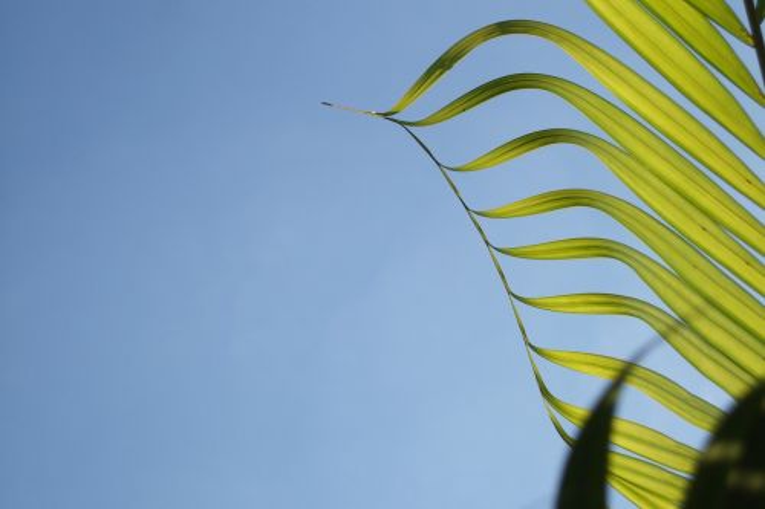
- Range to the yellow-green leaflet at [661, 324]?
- approx. 91.0 cm
